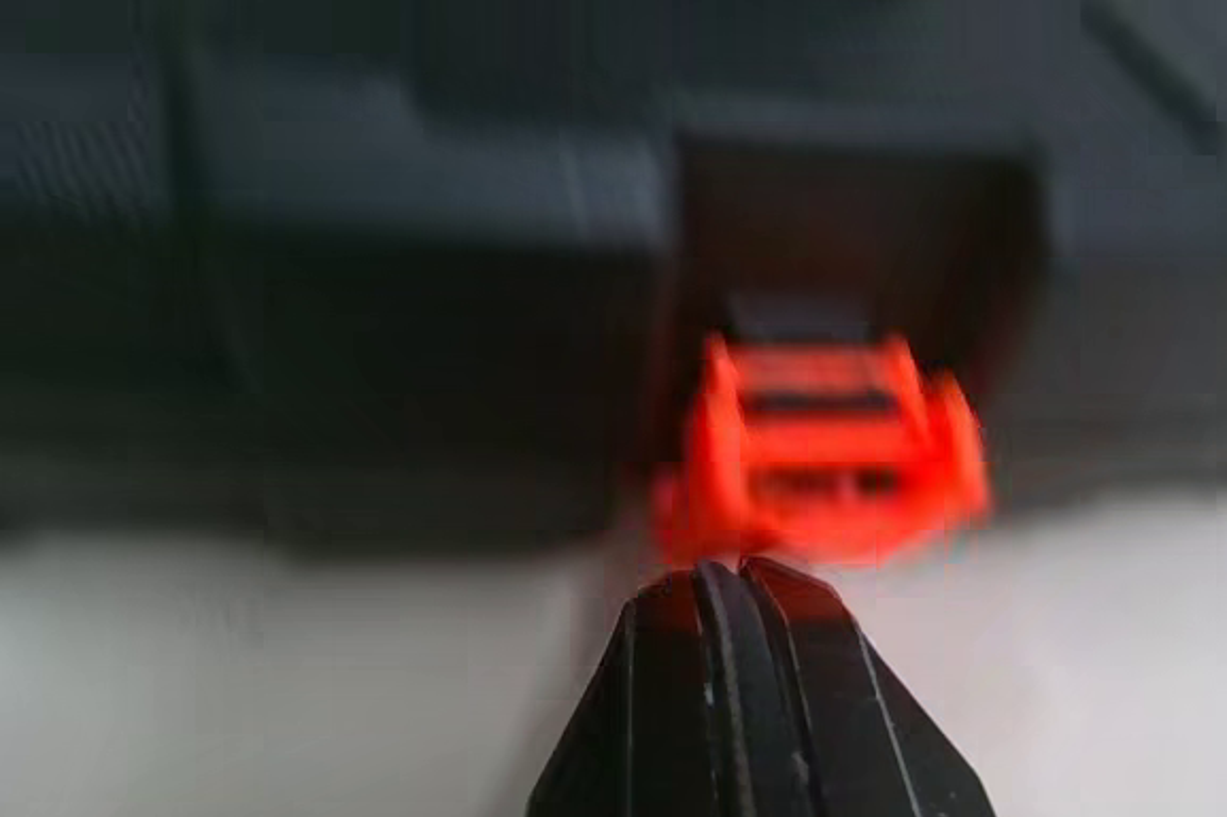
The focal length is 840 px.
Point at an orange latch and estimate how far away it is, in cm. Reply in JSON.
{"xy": [824, 456], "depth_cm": 8.1}
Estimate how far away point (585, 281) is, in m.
0.071
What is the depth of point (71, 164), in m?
0.063
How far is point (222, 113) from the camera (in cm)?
6.4
